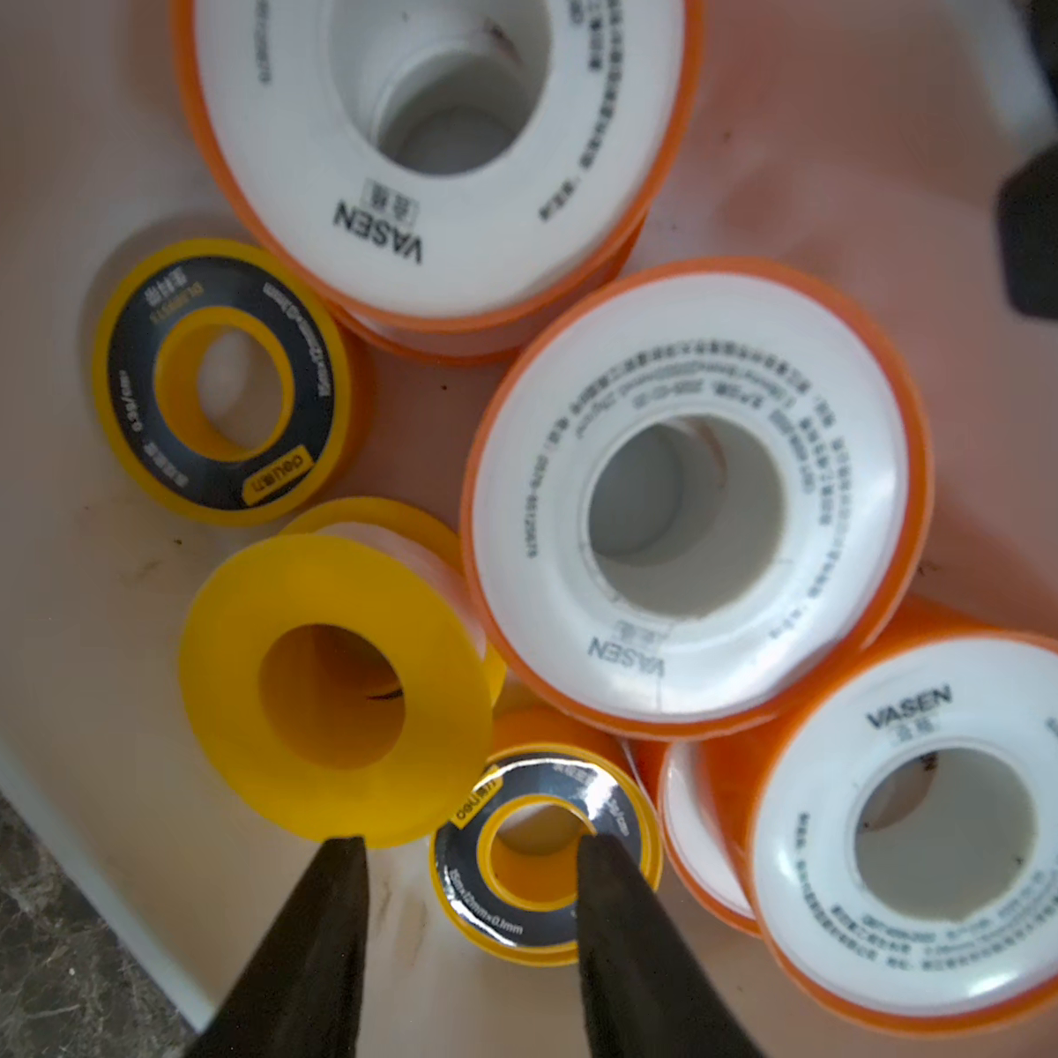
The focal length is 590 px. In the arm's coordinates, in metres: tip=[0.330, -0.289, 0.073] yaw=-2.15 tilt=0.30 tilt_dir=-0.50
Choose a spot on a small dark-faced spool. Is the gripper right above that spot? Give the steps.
Small dark-faced spool: at (530, 917)
Going straight down, the gripper lands at: (470, 820)
Gap right in the image ≈ 0.013 m
Gap up in the image ≈ -0.046 m
Image right, in the arm's axes = (cos(yaw), sin(yaw)) = (cos(-2.15), sin(-2.15)) = (-0.547, -0.837)
Image up, in the arm's axes = (-sin(yaw), cos(yaw)) = (0.837, -0.547)
Move = gap right × image right + gap up × image up = 0.013 × (-0.547, -0.837) + (-0.046) × (0.837, -0.547) = (-0.046, 0.014) m
New position = tip + move = (0.330, -0.289) + (-0.046, 0.014) = (0.284, -0.275) m
Distance to move = √((-0.046)² + 0.014²) = 0.048 m
Lined up (within 0.02 m)? 0.048 ≥ 0.02, so no
